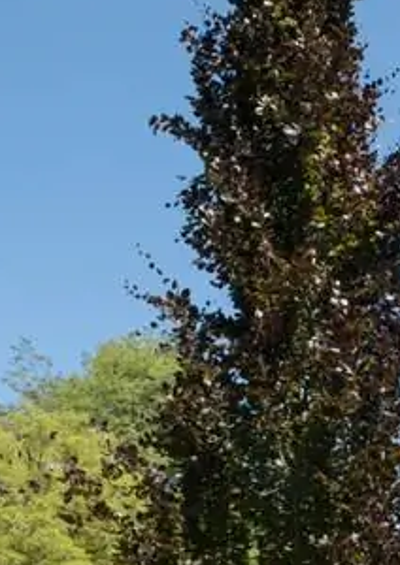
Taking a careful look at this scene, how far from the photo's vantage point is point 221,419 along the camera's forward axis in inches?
474

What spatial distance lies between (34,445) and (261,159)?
15.7m

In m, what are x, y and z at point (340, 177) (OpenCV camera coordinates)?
(1.72, -1.27, 12.69)

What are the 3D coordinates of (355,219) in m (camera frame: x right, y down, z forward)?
(1.90, -0.77, 12.62)

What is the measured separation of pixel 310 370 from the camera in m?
11.7

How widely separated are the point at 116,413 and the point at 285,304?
32432mm

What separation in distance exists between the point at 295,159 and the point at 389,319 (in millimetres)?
2306

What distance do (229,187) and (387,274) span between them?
2205mm

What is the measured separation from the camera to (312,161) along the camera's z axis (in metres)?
12.6

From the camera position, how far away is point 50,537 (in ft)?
75.3

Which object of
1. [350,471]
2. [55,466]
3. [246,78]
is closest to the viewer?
[350,471]

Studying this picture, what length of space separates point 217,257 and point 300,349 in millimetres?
1685

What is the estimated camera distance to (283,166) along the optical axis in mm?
13127

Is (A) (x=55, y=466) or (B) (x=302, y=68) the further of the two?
(A) (x=55, y=466)

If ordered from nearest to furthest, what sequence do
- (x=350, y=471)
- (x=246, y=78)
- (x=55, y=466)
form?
(x=350, y=471), (x=246, y=78), (x=55, y=466)

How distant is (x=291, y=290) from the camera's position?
39.2 ft

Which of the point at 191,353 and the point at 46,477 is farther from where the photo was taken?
the point at 46,477

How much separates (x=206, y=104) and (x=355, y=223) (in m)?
2.81

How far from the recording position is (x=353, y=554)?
10.7 m

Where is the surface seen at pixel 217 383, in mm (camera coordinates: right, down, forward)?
(214, 1200, 12261)

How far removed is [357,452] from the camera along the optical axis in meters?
11.6

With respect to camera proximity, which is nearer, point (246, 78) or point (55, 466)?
point (246, 78)

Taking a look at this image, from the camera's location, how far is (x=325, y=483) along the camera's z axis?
37.4ft
